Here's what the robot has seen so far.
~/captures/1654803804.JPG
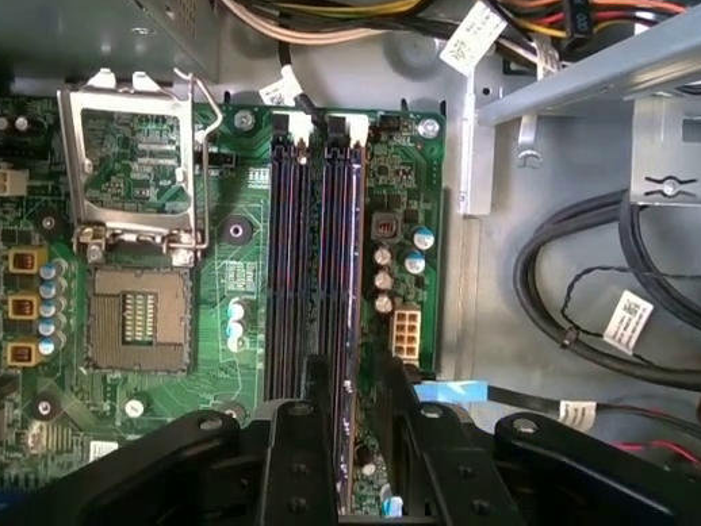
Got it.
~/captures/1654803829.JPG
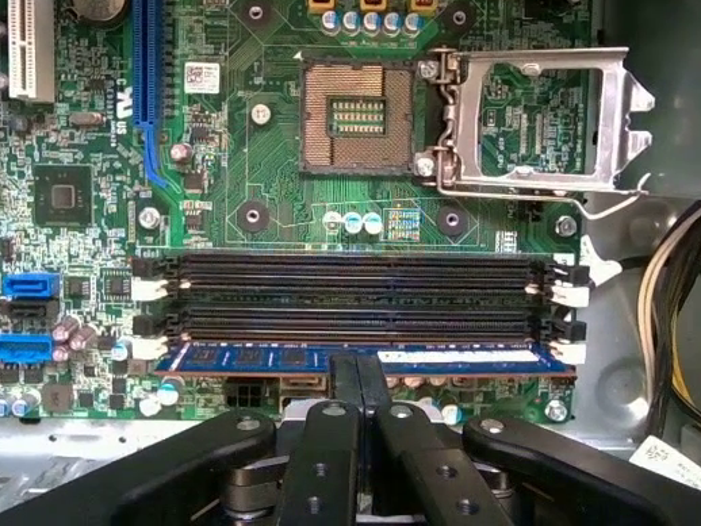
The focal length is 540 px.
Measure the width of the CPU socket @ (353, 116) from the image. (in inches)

1.6 inches

